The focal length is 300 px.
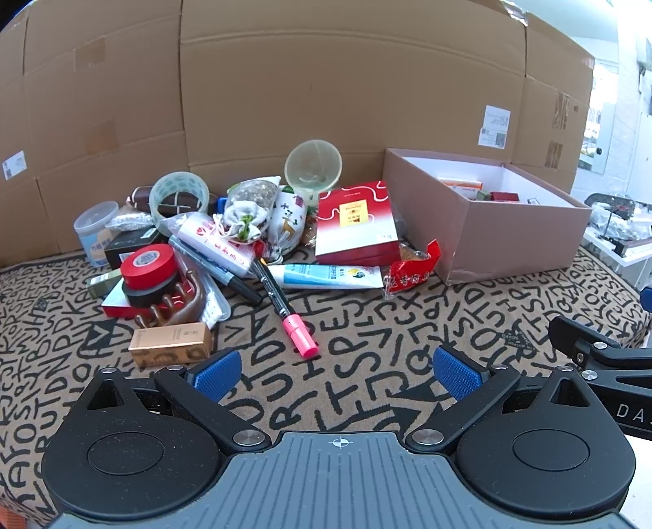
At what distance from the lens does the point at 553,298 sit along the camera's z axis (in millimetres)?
365

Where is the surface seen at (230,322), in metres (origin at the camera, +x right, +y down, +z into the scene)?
(-0.118, 0.050, 0.314)

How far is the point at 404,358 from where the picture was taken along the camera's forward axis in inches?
11.05

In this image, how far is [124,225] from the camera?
0.400 meters

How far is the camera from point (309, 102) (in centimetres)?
44.2

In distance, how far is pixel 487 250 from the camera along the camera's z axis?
36.1cm

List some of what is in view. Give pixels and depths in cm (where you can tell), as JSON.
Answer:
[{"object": "pink-capped marker", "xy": [285, 311], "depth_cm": 30.0}, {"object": "red box", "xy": [356, 222], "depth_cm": 39.3}, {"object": "green funnel", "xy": [313, 164], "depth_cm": 46.8}, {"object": "clear tape roll", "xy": [179, 193]}, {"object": "tall cardboard wall", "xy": [326, 81], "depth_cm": 42.5}, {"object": "red tape roll", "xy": [148, 264], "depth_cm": 30.5}]

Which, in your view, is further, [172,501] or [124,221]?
[124,221]

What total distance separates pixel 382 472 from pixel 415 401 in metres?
0.209

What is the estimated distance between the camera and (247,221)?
0.354 meters

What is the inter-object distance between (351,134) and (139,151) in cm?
37.3

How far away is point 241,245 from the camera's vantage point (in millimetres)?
361

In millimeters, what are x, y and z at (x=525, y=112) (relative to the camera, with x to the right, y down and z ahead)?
(426, -375, 523)

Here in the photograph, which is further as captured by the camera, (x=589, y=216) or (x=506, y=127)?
(x=506, y=127)

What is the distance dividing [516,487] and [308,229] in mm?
433

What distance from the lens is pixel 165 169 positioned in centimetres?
44.4

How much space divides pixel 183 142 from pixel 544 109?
78.4 cm
